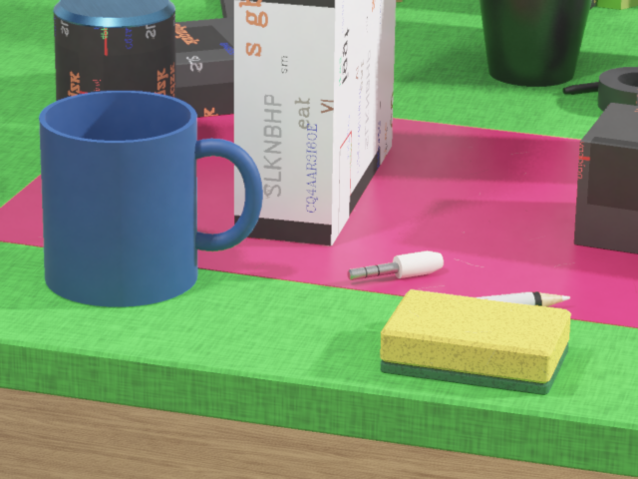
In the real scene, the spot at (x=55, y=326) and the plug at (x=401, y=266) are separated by 20 centimetres, point to point.
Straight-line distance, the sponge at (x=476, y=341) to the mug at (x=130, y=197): 21 centimetres.
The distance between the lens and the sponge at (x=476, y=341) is 119 centimetres.
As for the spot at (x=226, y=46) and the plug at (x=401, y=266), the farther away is the spot at (x=226, y=46).
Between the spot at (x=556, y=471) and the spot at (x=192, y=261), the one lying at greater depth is the spot at (x=556, y=471).
